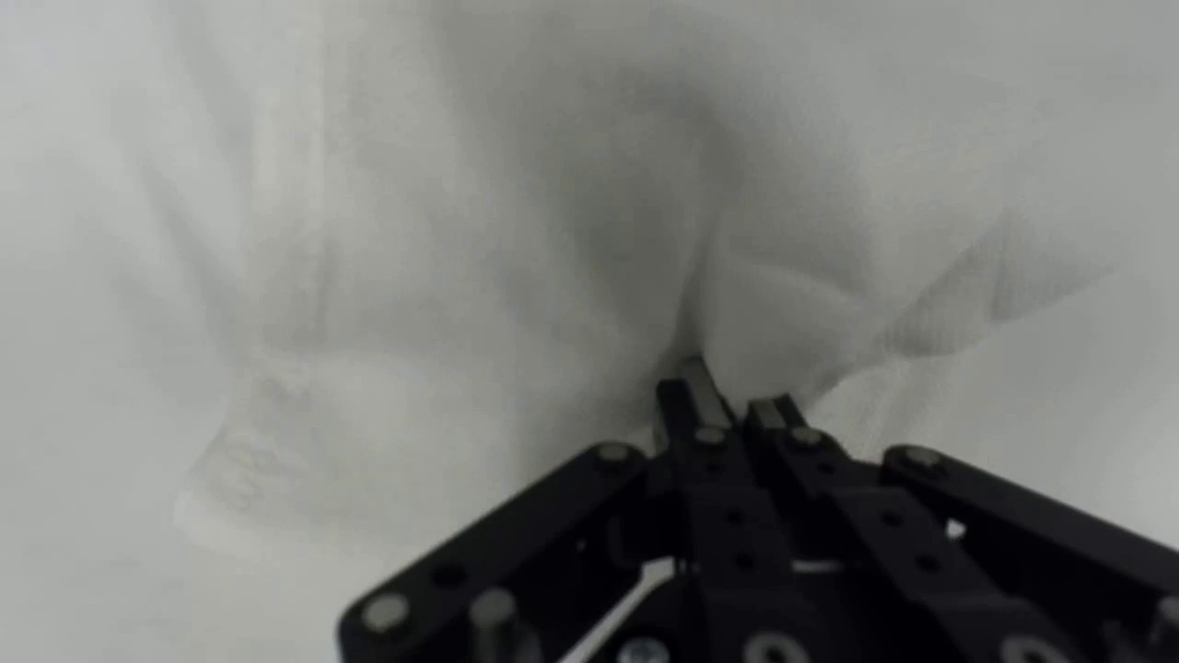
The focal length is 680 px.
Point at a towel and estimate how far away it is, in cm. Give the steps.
Position in the image: (591, 190)
Opposite edges: (248, 284), (1091, 284)
Apparent span = 1091 − 248 = 843 px
Physical span ≈ 21.1 cm
Distance from the camera = focal length × physical span / apparent span = 680 × 21.1 / 843 = 17.0 cm
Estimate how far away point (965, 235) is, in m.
0.156
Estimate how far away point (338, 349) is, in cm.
18.0
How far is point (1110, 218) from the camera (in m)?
0.158
